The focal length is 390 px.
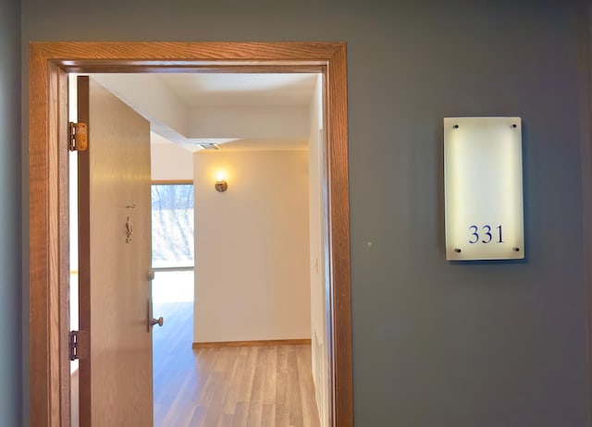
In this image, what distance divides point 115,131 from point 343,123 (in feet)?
3.20

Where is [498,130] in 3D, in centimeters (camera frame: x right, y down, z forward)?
(62, -25, 118)

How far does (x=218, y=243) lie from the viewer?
444cm

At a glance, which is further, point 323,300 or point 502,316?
point 323,300

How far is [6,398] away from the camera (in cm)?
109

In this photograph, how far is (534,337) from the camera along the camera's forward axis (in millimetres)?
1205

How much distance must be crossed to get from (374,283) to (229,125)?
8.82ft

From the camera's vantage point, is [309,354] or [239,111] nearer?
[239,111]

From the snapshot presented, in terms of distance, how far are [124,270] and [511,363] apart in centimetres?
149

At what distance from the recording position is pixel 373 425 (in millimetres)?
1180

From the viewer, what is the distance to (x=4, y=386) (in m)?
1.08

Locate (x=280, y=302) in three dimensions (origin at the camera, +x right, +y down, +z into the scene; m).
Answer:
(-0.18, 1.03, 4.48)

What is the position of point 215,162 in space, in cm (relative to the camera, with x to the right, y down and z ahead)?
(-92, -59, 443)

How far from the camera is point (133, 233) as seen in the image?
1.77 m

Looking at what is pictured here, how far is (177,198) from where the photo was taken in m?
7.01

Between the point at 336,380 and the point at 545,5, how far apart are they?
1.34 m

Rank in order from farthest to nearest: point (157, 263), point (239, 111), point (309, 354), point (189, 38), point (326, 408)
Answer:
1. point (157, 263)
2. point (309, 354)
3. point (239, 111)
4. point (326, 408)
5. point (189, 38)

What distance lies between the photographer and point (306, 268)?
14.7 ft

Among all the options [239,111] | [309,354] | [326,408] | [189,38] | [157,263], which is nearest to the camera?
[189,38]

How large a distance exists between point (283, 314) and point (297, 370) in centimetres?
84

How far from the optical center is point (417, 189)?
1196mm

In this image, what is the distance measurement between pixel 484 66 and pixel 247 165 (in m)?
3.44

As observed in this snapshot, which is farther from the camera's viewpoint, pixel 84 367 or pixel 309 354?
pixel 309 354
